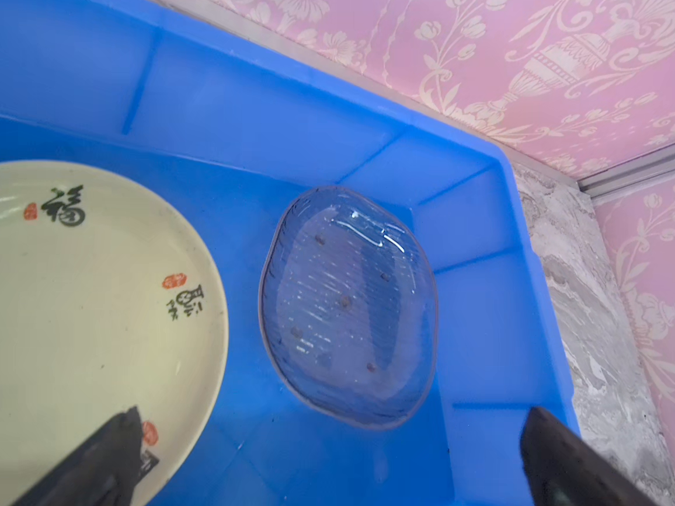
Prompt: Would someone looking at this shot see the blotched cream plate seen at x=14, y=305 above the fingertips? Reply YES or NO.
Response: YES

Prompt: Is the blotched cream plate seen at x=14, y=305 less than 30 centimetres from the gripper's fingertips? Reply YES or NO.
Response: YES

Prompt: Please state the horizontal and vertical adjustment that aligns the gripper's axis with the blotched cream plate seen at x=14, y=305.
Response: left: 13.9 centimetres, down: 2.6 centimetres

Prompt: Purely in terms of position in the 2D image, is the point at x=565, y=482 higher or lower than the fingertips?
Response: lower

